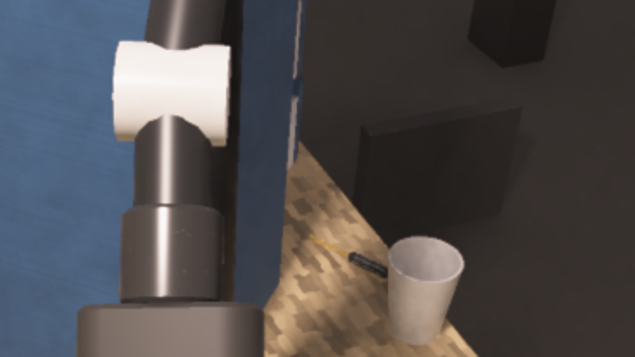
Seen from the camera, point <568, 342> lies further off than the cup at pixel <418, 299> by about 1.4 m.
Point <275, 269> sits 1.4 m from the camera.
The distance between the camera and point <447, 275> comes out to 1.3 m.
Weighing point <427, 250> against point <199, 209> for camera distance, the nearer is point <199, 209>.
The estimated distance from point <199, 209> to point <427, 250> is 0.7 m.
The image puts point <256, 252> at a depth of 1.3 m.
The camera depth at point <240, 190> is 1.2 m.
